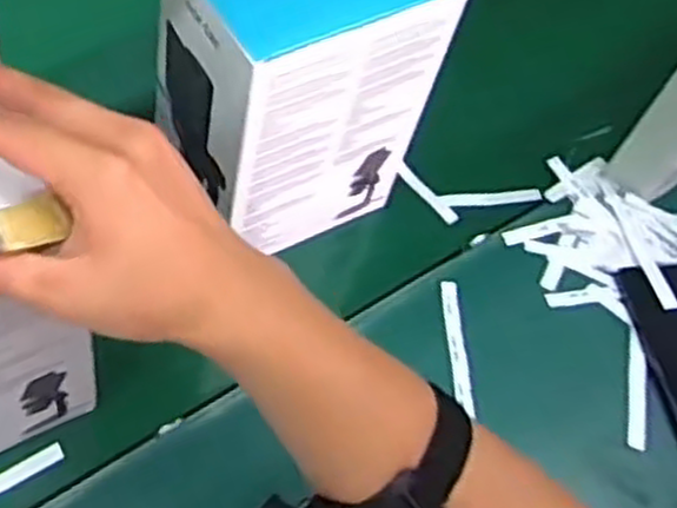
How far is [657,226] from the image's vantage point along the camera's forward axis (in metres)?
0.754

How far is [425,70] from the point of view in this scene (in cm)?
57.0

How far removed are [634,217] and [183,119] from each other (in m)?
0.377

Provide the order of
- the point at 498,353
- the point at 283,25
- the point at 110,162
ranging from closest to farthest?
the point at 110,162 → the point at 283,25 → the point at 498,353

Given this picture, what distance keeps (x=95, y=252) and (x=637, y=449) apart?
441mm

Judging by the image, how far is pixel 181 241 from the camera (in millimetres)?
366

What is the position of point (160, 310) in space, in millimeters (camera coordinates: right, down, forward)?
(-76, 24, 369)

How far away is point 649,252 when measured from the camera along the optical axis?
0.735m

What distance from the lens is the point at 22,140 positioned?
0.336 meters

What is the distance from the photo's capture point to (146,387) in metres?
0.592

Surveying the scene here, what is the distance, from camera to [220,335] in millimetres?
385

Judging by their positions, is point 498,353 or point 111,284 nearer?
point 111,284

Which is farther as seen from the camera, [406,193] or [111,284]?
[406,193]

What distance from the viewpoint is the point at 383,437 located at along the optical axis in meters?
0.417

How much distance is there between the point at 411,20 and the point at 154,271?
25.0 cm

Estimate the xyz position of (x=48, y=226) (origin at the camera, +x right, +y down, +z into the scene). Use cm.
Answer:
(-12.2, -1.1, 35.6)

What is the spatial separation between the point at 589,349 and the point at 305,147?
267 mm

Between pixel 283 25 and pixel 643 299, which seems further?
pixel 643 299

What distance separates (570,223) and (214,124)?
31.9 centimetres

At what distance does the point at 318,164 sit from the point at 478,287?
16.6 cm

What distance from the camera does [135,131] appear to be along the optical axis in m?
0.367

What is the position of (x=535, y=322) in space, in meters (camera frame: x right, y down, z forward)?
(0.137, 0.046, 0.686)

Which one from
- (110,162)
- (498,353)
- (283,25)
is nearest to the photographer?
(110,162)
